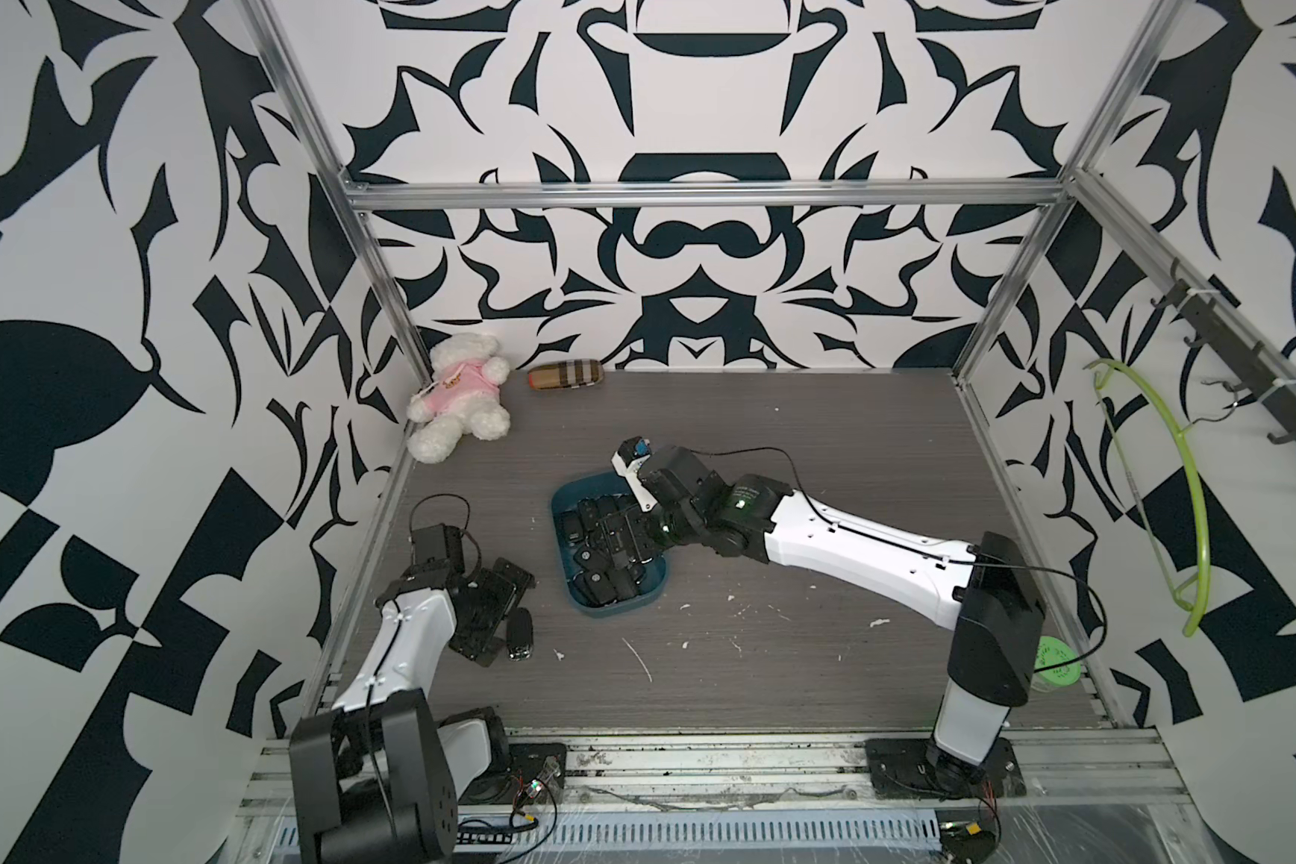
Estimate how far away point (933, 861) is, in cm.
69.7
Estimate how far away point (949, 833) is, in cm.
73.0
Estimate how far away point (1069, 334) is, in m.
0.95
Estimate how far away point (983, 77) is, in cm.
82.2
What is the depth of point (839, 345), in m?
1.21
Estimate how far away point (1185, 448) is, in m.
0.69
